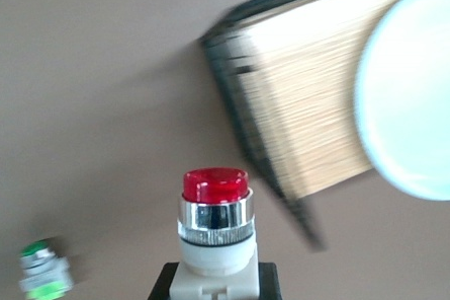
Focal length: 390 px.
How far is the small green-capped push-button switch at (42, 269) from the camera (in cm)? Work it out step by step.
Actual size ≈ 6.8 cm
Opposite edges: (36, 242), (50, 299)
Size in the image = √((50 − 36)² + (299 − 242)²) = 59 px
Distance = focal length × actual size ÷ size in the image = 390 × 6.8 ÷ 59 = 44.9 cm
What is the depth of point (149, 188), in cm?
47.3
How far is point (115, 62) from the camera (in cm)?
43.9
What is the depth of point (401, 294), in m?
0.57
